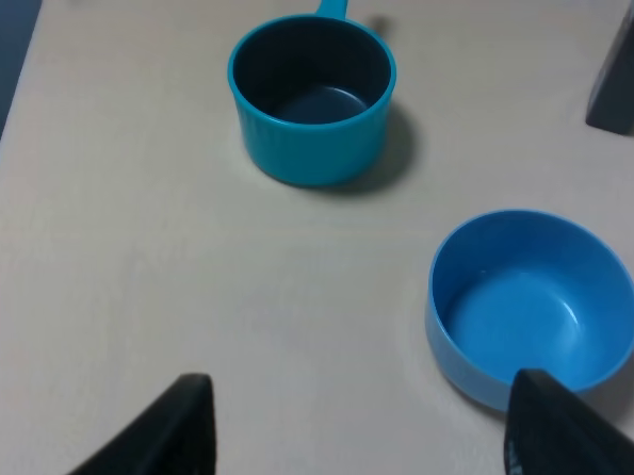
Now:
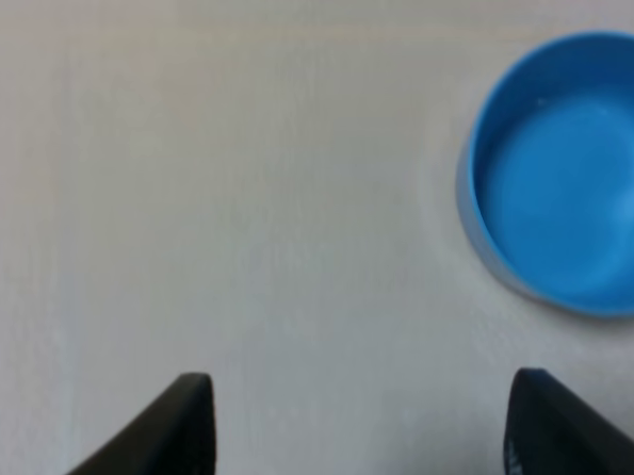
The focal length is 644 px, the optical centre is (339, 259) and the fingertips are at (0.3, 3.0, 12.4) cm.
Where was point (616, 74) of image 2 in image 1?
[533, 245]
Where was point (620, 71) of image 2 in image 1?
[535, 242]
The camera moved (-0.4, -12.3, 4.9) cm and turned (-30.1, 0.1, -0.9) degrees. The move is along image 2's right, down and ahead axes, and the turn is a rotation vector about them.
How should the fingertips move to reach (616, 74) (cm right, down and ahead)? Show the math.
In image 1: (533, 245)
Lens distortion: small
With the camera's turn undone = (533, 245) rotated by (30.1, -0.1, 0.9) degrees = (568, -129)
Shift in y = -129 − 74 = -203 px
Pixels from centre = -129 − 259 = -388 px
Depth = (focal length × move down − pixels from centre × move ahead) / shift = (644 × (-12.3) − (-388) × 4.9) / (-203) = (-7921.2 − (-1901.2)) / (-203) = -6020 / (-203) = 29.7 cm
Right of the camera ≈ 12.6 cm
Down from the camera ≈ -8.5 cm
From the fingertips = (right, down, depth) − fingertips = (12.6, -8.5, 29.7) − (0.3, 3.0, 12.4) = (12.3, -11.5, 17.3) cm
Between the fingers? no
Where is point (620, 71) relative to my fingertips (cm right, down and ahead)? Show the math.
In image 1: (535, 242)
Lens distortion: small
With the camera's turn undone = (535, 242) rotated by (30.1, -0.1, 0.9) degrees = (571, -133)
Shift in y = -133 − 71 = -204 px
Pixels from centre = -133 − 259 = -392 px
Depth = (focal length × move down − pixels from centre × move ahead) / shift = (644 × (-12.3) − (-392) × 4.9) / (-204) = (-7921.2 − (-1920.8)) / (-204) = -6000.4 / (-204) = 29.4 cm
Right of the camera ≈ 12.7 cm
Down from the camera ≈ -8.5 cm
From the fingertips = (right, down, depth) − fingertips = (12.7, -8.5, 29.4) − (0.3, 3.0, 12.4) = (12.4, -11.5, 17.0) cm
Between the fingers? no
